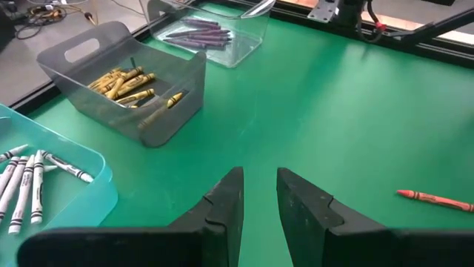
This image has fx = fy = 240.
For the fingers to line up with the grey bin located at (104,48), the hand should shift 23cm left.
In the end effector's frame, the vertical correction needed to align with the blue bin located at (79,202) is 7cm down.
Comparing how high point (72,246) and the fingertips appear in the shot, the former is lower.
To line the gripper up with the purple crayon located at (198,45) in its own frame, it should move 9cm left and 6cm up.
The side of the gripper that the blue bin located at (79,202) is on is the left.
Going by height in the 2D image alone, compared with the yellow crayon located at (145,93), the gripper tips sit lower.
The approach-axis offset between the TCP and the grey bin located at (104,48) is 32cm.
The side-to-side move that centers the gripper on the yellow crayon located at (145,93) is 16cm left.
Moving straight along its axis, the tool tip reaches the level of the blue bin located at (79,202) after 8cm.
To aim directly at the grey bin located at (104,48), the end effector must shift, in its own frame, up.
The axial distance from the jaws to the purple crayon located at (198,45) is 42cm.
